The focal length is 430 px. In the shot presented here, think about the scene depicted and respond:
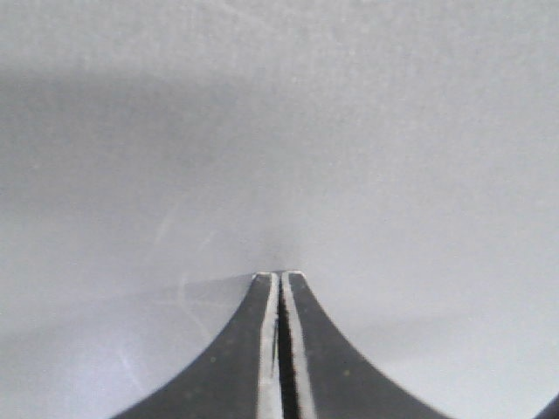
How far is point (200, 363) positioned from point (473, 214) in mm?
83

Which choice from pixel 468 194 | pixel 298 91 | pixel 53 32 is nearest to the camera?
pixel 53 32

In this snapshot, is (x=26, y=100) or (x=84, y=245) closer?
(x=26, y=100)

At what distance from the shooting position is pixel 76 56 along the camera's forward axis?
0.251 feet

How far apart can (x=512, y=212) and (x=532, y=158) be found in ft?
0.060

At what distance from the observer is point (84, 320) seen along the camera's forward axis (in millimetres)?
120

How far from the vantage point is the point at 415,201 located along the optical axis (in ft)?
0.374

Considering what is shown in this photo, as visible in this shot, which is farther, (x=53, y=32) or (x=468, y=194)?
(x=468, y=194)

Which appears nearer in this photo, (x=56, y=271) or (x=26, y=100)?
(x=26, y=100)

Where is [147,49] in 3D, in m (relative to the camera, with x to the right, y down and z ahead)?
(-0.024, -0.026, 0.078)

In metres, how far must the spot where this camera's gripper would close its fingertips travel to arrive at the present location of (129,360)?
0.052

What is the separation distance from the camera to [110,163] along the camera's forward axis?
0.316ft

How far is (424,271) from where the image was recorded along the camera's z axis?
0.428ft

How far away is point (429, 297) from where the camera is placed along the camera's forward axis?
0.456ft

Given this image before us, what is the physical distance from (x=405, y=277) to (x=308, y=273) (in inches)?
1.21

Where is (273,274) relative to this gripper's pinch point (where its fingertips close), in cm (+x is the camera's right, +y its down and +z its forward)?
(-0.2, -0.9, -0.5)

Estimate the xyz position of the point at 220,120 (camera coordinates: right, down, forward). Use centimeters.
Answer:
(-1.3, -1.6, 9.5)

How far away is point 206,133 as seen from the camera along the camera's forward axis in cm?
9.6

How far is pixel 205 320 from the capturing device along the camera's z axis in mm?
127

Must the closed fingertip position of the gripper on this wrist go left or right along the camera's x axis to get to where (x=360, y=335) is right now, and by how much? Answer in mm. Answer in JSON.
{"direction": "right", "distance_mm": 27}

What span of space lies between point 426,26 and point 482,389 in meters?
0.164

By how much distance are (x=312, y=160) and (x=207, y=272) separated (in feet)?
0.138

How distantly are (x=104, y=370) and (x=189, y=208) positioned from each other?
0.068m

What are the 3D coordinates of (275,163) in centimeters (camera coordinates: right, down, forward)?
(-0.1, -0.7, 10.3)

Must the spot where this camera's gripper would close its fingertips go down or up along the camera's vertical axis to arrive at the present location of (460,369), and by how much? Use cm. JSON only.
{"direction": "down", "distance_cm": 3.9}

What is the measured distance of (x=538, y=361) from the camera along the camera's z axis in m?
0.178

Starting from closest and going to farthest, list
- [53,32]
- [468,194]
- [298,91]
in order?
[53,32] → [298,91] → [468,194]
